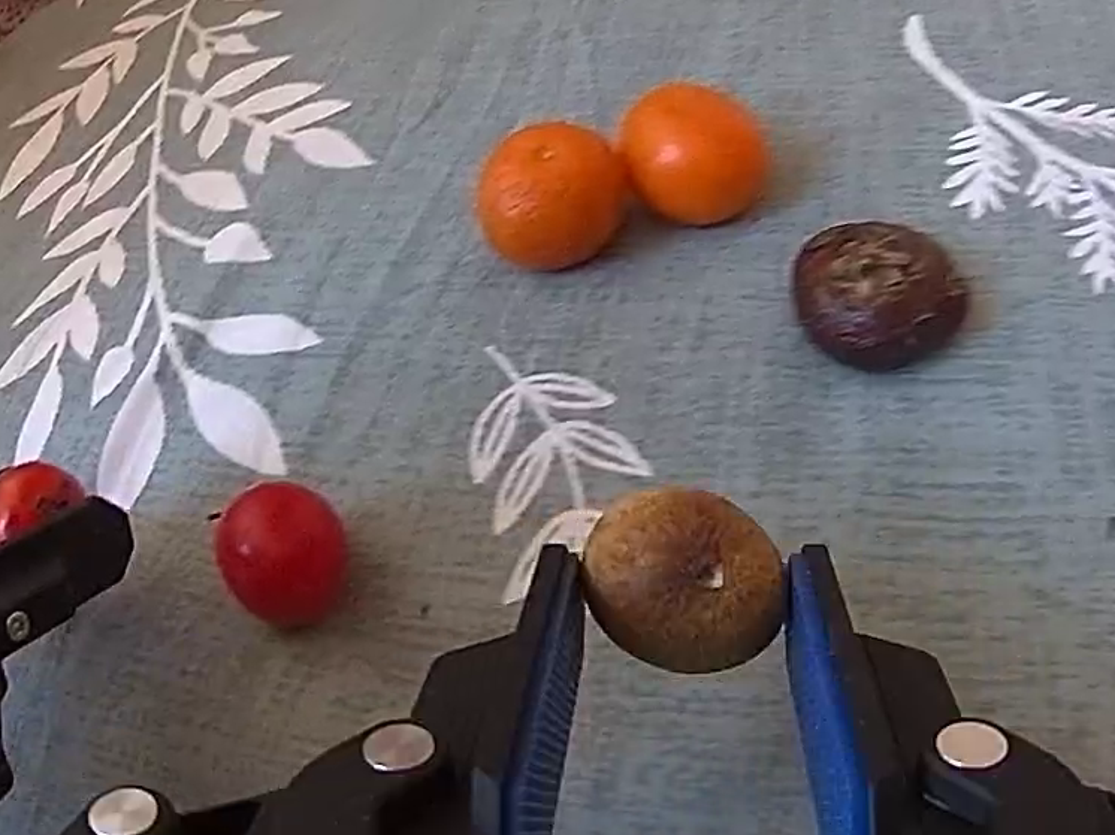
Prompt: If a radar at the camera scanned the scene, which of the brown round fruit at (682, 578) or the dark purple fruit at (879, 295) would give the shorter echo delay?
Response: the brown round fruit

Prompt: In a horizontally flipped copy of this photo, is the brown round fruit at (682, 578) to the right or left of the dark purple fruit at (879, 295)?
Response: right

